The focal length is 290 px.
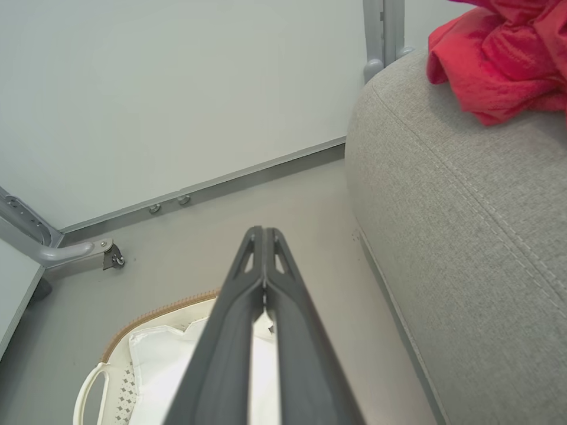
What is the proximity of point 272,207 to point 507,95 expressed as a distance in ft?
1.838

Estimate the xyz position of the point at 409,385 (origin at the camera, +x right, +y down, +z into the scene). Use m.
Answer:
(0.176, 0.244, 0.422)

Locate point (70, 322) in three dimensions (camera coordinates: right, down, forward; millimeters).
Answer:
(-523, 272, 654)

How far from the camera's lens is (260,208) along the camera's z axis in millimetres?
747

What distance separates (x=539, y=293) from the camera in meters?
0.172

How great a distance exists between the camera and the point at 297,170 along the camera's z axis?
0.805m

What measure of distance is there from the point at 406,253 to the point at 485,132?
0.119 m

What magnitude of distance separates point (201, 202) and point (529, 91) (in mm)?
745

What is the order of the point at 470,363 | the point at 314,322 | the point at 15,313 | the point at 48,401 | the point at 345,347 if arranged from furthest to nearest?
the point at 15,313
the point at 48,401
the point at 345,347
the point at 470,363
the point at 314,322

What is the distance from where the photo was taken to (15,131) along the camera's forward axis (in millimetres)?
581

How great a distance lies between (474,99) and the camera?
219 millimetres

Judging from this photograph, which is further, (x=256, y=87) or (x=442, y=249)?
(x=256, y=87)

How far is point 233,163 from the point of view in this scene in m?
0.732

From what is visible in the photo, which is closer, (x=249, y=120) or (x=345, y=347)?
(x=345, y=347)

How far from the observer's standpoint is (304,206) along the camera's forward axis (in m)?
0.708

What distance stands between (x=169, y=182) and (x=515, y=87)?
705 millimetres

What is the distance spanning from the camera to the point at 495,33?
21.2 centimetres

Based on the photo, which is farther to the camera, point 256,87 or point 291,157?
point 291,157

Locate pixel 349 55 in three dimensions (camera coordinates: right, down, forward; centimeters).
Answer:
(13.3, -32.0, 59.8)

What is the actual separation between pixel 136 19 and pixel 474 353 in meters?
0.659

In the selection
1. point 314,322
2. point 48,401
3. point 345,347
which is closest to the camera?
point 314,322

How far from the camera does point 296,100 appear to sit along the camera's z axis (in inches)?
25.44

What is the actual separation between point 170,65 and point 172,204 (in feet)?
1.409
